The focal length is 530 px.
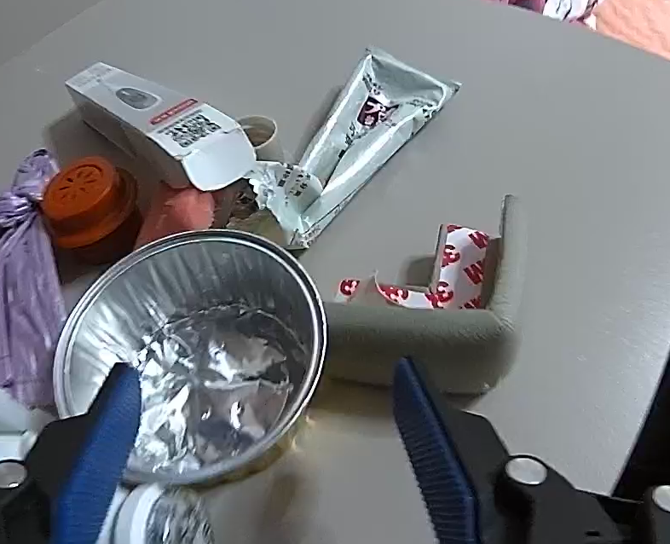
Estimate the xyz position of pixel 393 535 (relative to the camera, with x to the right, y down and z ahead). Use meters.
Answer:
(0.018, 0.075, 0.136)

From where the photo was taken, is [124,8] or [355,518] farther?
[124,8]

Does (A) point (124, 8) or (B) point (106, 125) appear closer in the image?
(B) point (106, 125)

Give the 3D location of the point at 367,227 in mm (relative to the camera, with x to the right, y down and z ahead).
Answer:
(13, -17, 204)

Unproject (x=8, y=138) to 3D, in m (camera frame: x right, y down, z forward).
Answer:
(-0.210, -0.085, 0.284)

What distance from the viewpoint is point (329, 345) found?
0.500 ft

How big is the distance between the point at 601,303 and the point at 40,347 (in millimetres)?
204

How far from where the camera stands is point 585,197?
0.202 m

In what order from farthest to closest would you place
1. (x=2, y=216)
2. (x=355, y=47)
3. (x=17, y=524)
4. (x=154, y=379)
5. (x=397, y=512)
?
(x=355, y=47) > (x=2, y=216) > (x=154, y=379) > (x=397, y=512) > (x=17, y=524)

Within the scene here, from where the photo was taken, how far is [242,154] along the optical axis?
16.9 cm

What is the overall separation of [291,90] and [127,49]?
6.05 inches

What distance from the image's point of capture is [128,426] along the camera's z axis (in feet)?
0.333

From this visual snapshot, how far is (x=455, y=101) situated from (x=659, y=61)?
14.7 cm

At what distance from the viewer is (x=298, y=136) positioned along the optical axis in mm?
242

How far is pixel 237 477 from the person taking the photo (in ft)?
0.492

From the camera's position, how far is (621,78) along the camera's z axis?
0.814 feet

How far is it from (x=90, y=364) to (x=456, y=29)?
0.893 ft

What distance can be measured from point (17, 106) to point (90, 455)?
0.330 m

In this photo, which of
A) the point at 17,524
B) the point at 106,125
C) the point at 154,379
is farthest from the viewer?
the point at 106,125

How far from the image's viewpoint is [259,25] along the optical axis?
323mm

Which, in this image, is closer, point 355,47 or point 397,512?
point 397,512

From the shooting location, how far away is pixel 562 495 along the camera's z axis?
7.2cm
